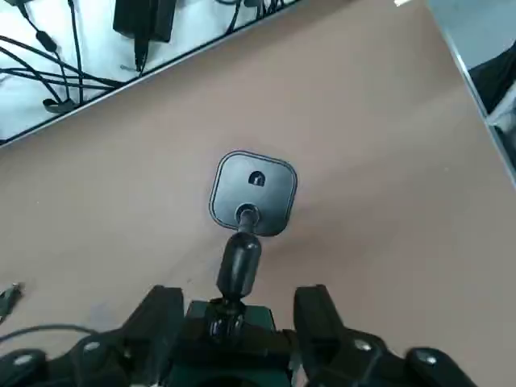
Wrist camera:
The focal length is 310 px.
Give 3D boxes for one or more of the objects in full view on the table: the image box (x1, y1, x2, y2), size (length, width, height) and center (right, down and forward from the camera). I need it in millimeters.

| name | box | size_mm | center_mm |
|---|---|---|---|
| black cable connector | [134, 37, 149, 75] | [44, 23, 30] | [-182, -213, 483] |

